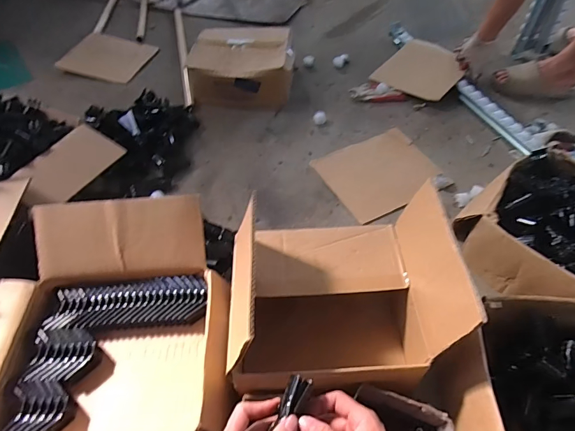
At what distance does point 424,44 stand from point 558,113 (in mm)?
489

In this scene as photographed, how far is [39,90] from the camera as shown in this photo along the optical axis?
4.438 ft

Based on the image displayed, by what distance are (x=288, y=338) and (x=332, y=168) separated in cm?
50.3

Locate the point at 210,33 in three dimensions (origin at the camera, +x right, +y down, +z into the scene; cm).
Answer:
(-25.5, -59.9, 126.0)

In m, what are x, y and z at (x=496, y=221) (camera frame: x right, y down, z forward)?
(0.417, 0.012, 0.762)

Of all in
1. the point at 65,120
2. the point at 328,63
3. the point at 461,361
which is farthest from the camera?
the point at 328,63

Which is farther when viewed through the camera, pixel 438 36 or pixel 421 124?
pixel 438 36

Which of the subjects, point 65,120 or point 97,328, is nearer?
point 97,328

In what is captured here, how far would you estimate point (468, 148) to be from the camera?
1105mm

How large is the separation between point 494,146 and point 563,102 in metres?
0.384

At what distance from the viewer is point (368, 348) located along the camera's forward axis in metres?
0.741

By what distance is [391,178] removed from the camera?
40.24 inches

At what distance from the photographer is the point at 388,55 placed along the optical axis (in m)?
1.394

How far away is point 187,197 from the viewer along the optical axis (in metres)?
0.707

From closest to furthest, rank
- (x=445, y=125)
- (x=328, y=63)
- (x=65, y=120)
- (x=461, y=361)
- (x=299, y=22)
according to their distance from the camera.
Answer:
1. (x=461, y=361)
2. (x=65, y=120)
3. (x=445, y=125)
4. (x=328, y=63)
5. (x=299, y=22)

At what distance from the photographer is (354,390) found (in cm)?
59.4

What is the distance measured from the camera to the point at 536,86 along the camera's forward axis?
1.206 meters

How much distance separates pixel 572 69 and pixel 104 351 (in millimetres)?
1444

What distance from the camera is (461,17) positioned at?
4.992 feet

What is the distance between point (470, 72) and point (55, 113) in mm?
1233

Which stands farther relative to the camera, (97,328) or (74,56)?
(74,56)

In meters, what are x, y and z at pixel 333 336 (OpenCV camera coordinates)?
(0.091, 0.239, 0.753)

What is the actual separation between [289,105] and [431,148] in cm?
45.8
